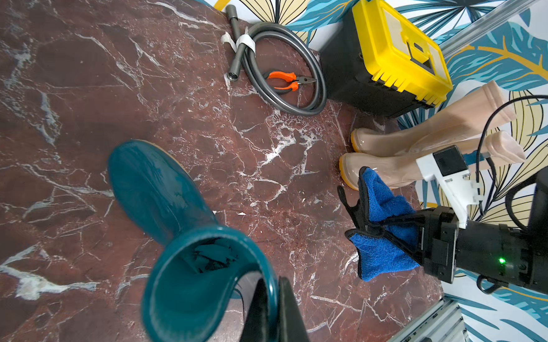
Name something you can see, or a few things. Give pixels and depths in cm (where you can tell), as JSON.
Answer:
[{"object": "coiled grey hose", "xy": [285, 76], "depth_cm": 48.4}, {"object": "blue cloth", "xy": [381, 243], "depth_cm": 30.5}, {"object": "dark teal rubber boot", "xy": [156, 188]}]

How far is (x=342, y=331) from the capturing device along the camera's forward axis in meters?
0.42

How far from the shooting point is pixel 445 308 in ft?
2.09

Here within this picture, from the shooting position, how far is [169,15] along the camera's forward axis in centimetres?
37.9

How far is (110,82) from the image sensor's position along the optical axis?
303 millimetres

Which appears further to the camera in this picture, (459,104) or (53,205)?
(459,104)

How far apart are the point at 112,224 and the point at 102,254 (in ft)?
0.11

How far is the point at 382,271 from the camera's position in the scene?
12.62 inches

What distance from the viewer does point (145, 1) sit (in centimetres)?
36.1

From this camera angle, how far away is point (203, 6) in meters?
0.43

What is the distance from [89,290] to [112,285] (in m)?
0.02

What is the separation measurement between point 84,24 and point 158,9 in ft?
0.40

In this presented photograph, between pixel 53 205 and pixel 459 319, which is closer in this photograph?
pixel 53 205

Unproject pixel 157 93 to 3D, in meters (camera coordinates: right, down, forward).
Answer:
(-0.189, -0.118, 0.336)

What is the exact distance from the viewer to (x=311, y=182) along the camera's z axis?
46.7 cm

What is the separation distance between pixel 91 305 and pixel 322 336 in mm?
365

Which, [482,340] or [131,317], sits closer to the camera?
[131,317]

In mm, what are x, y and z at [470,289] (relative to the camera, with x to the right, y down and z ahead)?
(603, 339, 647)
